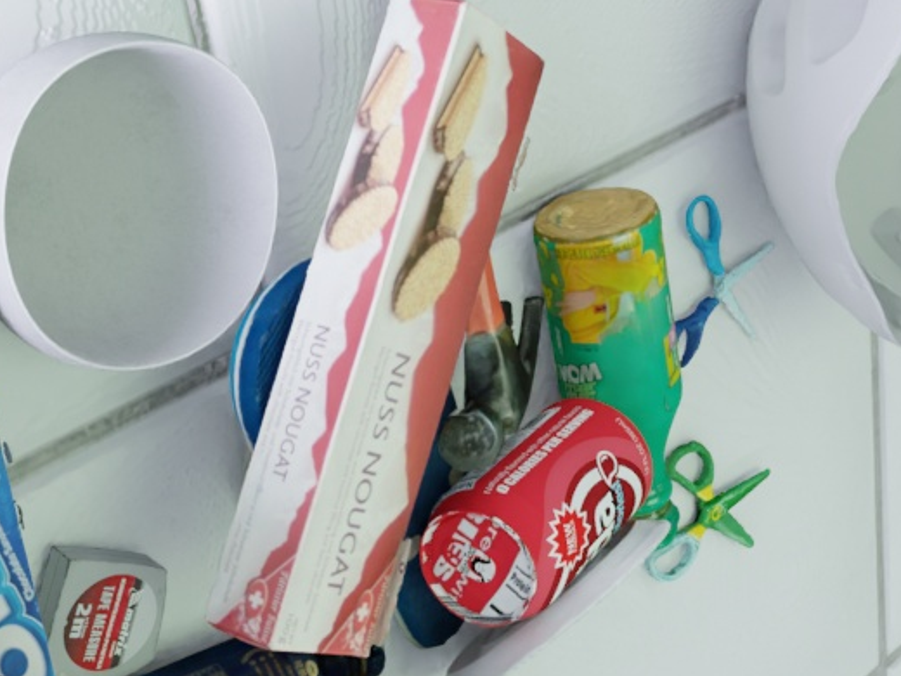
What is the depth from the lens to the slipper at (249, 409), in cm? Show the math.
Opposite edges: (231, 351), (462, 625)
Actual size across the view ≈ 17.5 cm
Size in pixels = √((462 − 231)² + (625 − 351)²) = 358 px
Focal length ≈ 1590 px
Depth = focal length × actual size ÷ size in pixels = 1590 × 17.5 ÷ 358 = 77.7 cm
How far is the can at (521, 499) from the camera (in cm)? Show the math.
Opposite edges: (442, 605), (629, 420)
Actual size across the view ≈ 13.5 cm
Size in pixels = √((629 − 442)² + (605 − 420)²) = 263 px
Depth = focal length × actual size ÷ size in pixels = 1590 × 13.5 ÷ 263 = 81.6 cm
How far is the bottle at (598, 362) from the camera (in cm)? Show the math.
Opposite edges: (591, 189), (640, 516)
Actual size across the view ≈ 18.4 cm
Size in pixels = √((640 − 591)² + (516 − 189)²) = 331 px
Depth = focal length × actual size ÷ size in pixels = 1590 × 18.4 ÷ 331 = 88.4 cm
